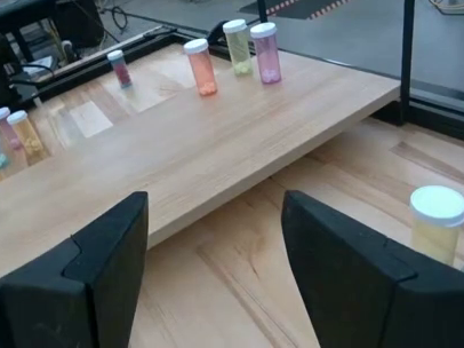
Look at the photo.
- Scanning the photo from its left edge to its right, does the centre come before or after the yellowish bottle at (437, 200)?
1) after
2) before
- 2
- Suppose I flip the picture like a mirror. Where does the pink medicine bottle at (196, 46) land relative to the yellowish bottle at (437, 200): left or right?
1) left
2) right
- 2
